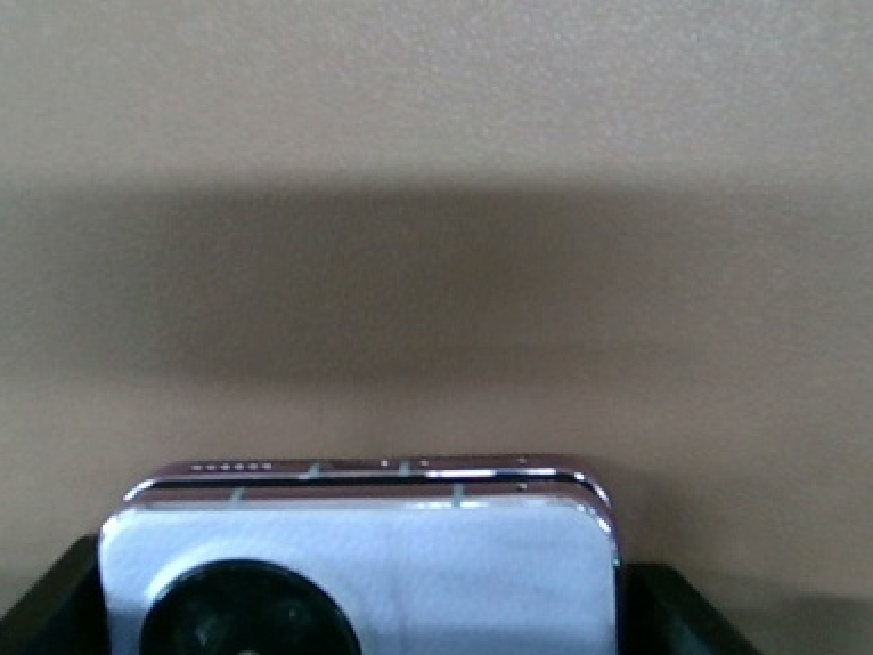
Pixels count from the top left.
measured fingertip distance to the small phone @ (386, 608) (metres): 0.041
